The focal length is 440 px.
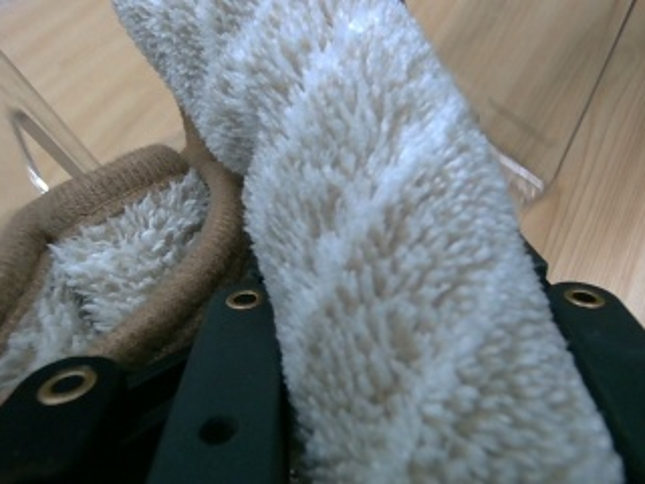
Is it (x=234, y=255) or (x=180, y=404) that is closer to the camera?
(x=180, y=404)

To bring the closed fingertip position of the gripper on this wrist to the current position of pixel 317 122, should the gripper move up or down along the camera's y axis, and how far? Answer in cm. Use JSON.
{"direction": "up", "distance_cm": 2.8}

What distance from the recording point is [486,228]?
0.064 meters

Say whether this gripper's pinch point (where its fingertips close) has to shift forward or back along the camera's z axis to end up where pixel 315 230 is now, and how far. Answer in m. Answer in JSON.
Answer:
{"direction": "back", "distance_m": 0.038}

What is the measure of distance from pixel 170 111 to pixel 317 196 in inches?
7.90

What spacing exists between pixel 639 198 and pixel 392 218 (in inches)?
6.39

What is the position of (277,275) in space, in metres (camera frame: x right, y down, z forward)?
(-0.008, 0.006, 0.080)

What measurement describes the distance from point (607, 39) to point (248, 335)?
10.24 inches

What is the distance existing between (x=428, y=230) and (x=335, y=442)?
0.033m

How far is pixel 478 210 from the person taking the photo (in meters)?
0.065

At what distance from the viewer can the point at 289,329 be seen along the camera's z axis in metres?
0.073

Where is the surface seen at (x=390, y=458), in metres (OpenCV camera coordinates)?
(0.009, 0.028, 0.055)

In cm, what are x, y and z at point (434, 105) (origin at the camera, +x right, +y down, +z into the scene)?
(1.9, -2.3, 7.1)

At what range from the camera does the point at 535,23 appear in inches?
9.54

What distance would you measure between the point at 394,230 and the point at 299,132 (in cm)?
2.8

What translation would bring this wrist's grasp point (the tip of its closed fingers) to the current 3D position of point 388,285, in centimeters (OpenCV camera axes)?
(-1.0, 0.0, -4.7)

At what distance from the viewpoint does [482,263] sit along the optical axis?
0.062 metres

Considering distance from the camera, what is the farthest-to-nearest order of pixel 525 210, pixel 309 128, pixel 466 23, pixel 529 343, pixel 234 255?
pixel 466 23 → pixel 525 210 → pixel 234 255 → pixel 309 128 → pixel 529 343

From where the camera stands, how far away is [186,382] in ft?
0.217

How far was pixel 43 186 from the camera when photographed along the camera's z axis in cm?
23.0

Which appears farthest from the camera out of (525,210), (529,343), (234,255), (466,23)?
(466,23)

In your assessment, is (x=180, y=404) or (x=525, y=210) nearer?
(x=180, y=404)

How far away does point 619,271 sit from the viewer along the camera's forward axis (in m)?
0.158

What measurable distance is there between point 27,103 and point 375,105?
0.273 m

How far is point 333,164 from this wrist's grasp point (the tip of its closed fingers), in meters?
0.045

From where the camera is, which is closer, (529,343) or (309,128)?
(529,343)

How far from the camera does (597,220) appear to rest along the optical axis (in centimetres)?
17.0
